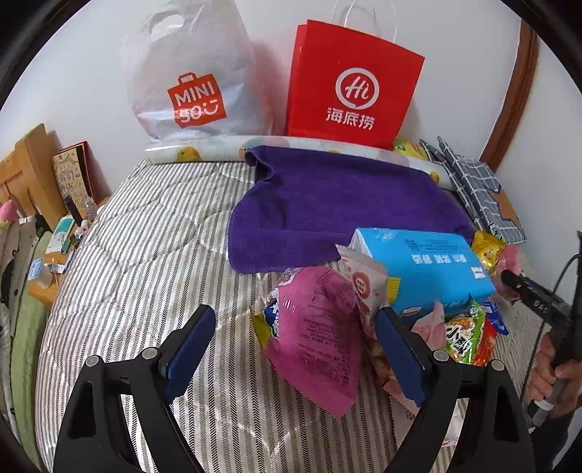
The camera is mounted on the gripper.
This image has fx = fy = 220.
If I'm looking through this camera, how far away is the surface at x=307, y=124? Tell me briefly. About 0.379 m.
If I'm looking through this camera, how far away is the surface at x=429, y=99? Tell me briefly. About 0.416 m.
If I'm looking through this camera, how far away is the surface at x=318, y=74? Tell me briefly. About 0.303 m.
If I'm looking through this camera, how far away is the surface at x=224, y=271? Tell me briefly. About 0.209 m.
If I'm looking through this camera, how far away is the surface at x=166, y=155? Tell me briefly. About 0.314 m.
If I'm looking through this camera, how far away is the surface at x=449, y=391? Tell me briefly. About 0.048 m.
For the log: distance between the surface at x=449, y=391 and the surface at x=307, y=124? Tell me briefly. Somewhere around 0.434 m.
Is the surface at x=298, y=235 less than 0.4 m away from where the picture was taken? yes
